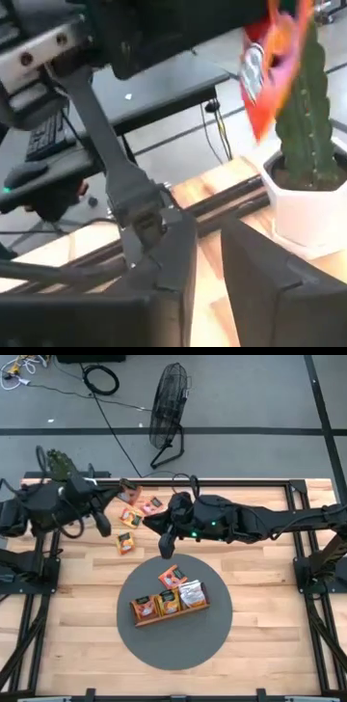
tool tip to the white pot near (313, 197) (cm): 32.9
